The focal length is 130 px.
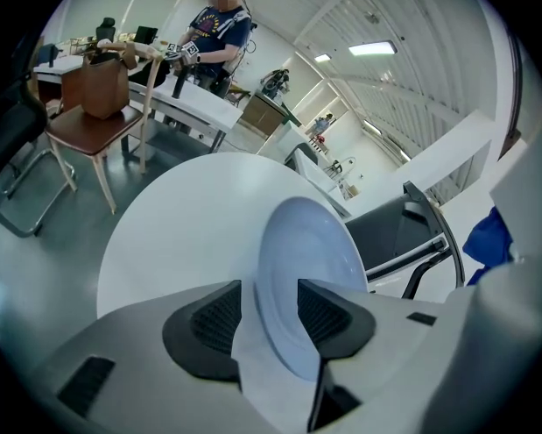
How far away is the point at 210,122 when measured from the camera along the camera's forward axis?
54.3 centimetres

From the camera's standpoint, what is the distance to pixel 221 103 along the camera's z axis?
2.213 feet

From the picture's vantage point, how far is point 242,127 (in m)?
2.316

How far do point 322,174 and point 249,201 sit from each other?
1.221m

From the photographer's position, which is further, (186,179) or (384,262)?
(384,262)

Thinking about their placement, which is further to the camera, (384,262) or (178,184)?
(384,262)

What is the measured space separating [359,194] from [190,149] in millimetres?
1525

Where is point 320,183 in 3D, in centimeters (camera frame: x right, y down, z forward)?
(38.4, -26.1, 98.5)

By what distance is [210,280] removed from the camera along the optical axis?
0.112 meters

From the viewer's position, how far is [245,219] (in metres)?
0.166

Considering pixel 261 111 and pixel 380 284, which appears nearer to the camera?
pixel 380 284

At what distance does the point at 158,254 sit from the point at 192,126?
2.495 feet

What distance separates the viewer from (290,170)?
0.312m

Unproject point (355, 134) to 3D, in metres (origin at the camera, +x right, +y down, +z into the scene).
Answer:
(3.482, -3.406, 4.416)

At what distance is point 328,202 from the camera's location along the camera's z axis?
37.7 centimetres

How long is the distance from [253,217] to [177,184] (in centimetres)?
10.0

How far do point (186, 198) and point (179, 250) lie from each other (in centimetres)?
5.5

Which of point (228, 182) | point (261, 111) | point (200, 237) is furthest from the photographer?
point (261, 111)

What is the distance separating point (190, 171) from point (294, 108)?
5.852 m

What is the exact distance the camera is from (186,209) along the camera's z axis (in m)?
0.123

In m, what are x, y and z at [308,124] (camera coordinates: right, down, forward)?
(1.544, -3.802, 4.655)

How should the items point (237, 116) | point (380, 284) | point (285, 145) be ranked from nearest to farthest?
1. point (380, 284)
2. point (237, 116)
3. point (285, 145)

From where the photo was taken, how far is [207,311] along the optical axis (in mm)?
54
